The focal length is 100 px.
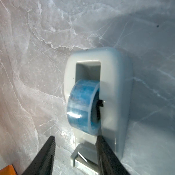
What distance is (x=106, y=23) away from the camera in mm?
122

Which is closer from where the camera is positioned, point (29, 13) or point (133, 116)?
point (133, 116)

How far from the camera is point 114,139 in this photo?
0.301 ft

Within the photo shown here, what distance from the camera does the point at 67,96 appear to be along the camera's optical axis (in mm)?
95

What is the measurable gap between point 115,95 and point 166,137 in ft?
0.240

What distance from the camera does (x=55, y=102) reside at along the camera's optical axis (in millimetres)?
170

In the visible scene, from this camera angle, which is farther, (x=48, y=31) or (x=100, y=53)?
(x=48, y=31)

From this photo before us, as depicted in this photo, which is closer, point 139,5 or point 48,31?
point 139,5

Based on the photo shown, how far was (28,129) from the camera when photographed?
0.213m

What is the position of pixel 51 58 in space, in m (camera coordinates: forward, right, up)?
(0.167, -0.064, 0.049)

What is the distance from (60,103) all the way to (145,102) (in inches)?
4.74

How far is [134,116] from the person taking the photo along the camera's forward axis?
11.5cm

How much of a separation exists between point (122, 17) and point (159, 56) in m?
0.055

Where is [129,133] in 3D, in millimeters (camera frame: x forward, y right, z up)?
(119, 47, -49)

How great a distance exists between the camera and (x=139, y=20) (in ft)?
0.350

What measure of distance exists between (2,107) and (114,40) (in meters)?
0.348

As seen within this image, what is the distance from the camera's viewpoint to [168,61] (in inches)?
3.92
